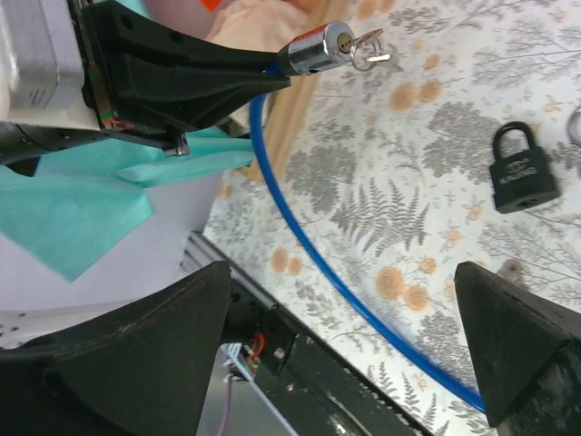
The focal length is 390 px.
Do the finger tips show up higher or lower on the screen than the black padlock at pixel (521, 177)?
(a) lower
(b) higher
a
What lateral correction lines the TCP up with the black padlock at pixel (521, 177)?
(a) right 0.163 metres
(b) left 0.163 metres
a
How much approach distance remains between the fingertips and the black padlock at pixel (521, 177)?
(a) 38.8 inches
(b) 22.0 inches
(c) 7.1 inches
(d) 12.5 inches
c
